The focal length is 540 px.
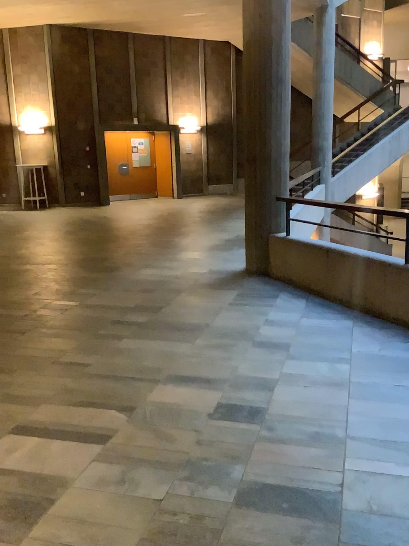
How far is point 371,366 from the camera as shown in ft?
12.2

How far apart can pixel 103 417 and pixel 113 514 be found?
89 centimetres

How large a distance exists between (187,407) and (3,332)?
214 cm

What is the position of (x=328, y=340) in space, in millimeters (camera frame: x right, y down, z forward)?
(972, 528, 4258)

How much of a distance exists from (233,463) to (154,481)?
0.39 meters

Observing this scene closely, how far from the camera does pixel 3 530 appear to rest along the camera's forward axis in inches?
88.0

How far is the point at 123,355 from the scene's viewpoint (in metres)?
4.09

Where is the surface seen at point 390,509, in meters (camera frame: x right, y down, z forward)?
(0.77, 0.98, 2.27)

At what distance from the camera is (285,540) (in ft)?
6.96

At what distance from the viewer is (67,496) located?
2440 mm

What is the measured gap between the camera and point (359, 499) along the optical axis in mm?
2341

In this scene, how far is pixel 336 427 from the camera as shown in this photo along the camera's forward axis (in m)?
2.93

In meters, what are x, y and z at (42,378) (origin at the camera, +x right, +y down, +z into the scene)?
(-1.10, 0.72, 3.72)

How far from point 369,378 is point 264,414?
84 centimetres

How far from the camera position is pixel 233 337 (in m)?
4.41

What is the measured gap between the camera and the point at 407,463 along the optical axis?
258 centimetres
